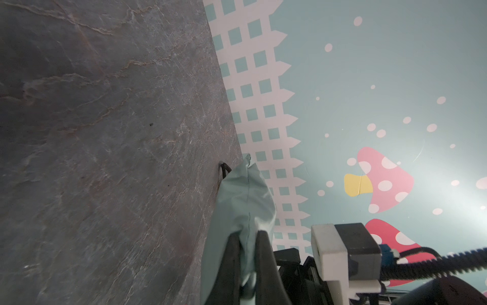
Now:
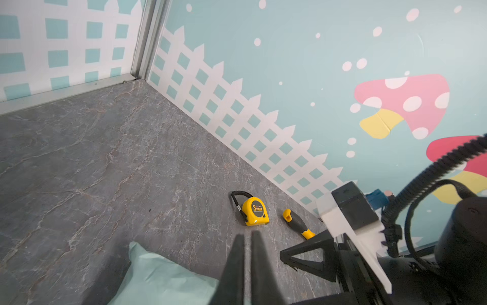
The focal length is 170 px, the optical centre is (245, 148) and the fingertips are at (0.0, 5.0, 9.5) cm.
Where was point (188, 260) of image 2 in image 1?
[168, 213]
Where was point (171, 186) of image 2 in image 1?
[179, 114]
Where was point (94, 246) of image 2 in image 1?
[65, 121]
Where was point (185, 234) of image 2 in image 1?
[174, 180]
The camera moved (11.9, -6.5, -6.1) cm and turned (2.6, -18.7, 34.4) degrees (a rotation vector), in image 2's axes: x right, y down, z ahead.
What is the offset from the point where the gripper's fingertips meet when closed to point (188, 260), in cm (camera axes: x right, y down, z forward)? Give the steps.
In image 1: (168, 213)
Lens distortion: small
Corrected for the turn = (168, 213) rotated by (-2.6, 18.7, -34.4) degrees = (274, 234)
Shift in x = 274 - 188 = 86 px
Pixels from centre = 274 - 245 = 29 px
Depth = (focal length * move right - pixels from centre * move ahead) / shift = (170 * 11.9 - 29 * (-6.1)) / 86 = (2023 - (-176.9)) / 86 = 2199.9 / 86 = 25.6 cm
Right of the camera ≈ -8.6 cm
Down from the camera ≈ 15.8 cm
Offset = (right, down, depth) - fingertips = (-8.6, 15.8, 25.6) - (0.0, 5.0, 9.5) = (-8.6, 10.8, 16.1) cm
Between the fingers? no
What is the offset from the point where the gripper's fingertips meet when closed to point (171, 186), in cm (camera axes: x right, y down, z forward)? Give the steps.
In image 1: (179, 114)
Lens distortion: small
Corrected for the turn = (179, 114) rotated by (-2.6, 18.7, -34.4) degrees = (230, 148)
Shift in x = 230 - 171 = 59 px
Pixels from centre = 230 - 245 = -15 px
Depth = (focal length * move right - pixels from centre * move ahead) / shift = (170 * 11.9 - (-15) * (-6.1)) / 59 = (2023 - 91.5) / 59 = 1931.5 / 59 = 32.7 cm
Right of the camera ≈ -14.2 cm
Down from the camera ≈ 6.9 cm
Offset = (right, down, depth) - fingertips = (-14.2, 6.9, 32.7) - (0.0, 5.0, 9.5) = (-14.2, 1.9, 23.2) cm
Between the fingers? no
